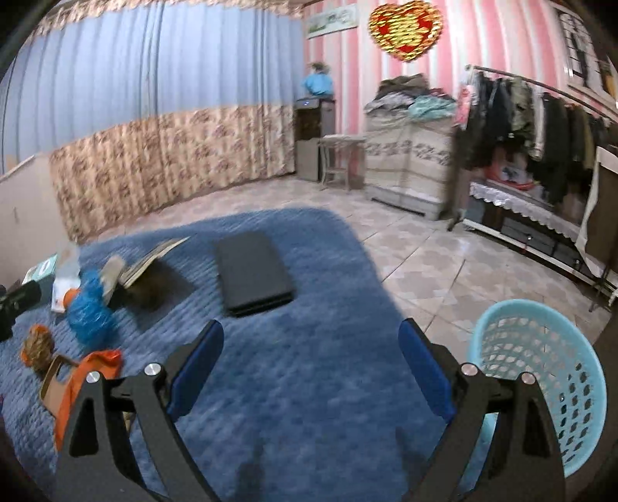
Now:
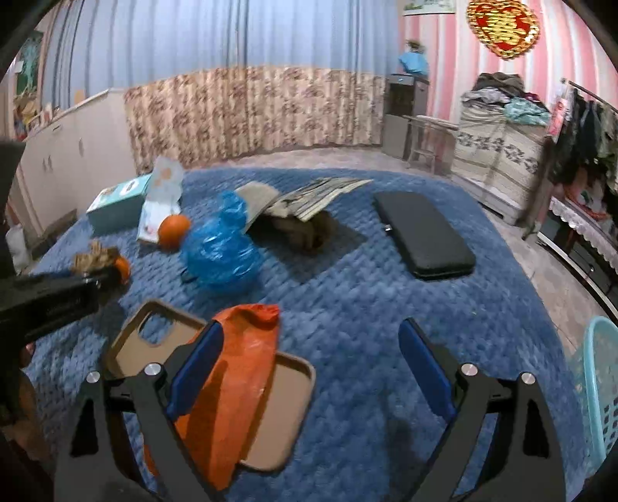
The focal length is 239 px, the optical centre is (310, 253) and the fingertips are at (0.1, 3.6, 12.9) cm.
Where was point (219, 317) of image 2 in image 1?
[82, 362]
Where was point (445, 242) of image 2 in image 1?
[265, 276]
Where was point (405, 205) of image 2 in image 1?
[240, 247]
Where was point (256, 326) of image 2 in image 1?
[107, 365]
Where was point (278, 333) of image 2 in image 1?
[120, 370]
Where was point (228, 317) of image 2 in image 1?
[88, 361]
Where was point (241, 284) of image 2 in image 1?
[99, 338]
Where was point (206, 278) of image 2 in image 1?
[81, 337]
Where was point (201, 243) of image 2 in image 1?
[73, 312]
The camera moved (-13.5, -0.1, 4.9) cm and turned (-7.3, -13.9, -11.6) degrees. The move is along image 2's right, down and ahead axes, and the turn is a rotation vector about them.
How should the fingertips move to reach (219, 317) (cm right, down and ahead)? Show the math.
Same point in image 1: (82, 362)
Lens distortion: too large to triangulate
Depth ≈ 14.1 cm
Right of the camera ≈ -5.8 cm
Down from the camera ≈ 4.1 cm
Offset = (right, down, depth) − fingertips = (-5.8, 4.1, 14.1) − (0.1, 3.6, 12.9) = (-5.9, 0.5, 1.2) cm
Between the fingers? no
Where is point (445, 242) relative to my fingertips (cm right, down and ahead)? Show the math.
Same point in image 1: (265, 276)
Lens distortion: too large to triangulate
Depth ≈ 22.9 cm
Right of the camera ≈ 14.6 cm
Down from the camera ≈ -1.2 cm
Offset = (right, down, depth) − fingertips = (14.6, -1.2, 22.9) − (0.1, 3.6, 12.9) = (14.5, -4.8, 10.0) cm
Between the fingers? no
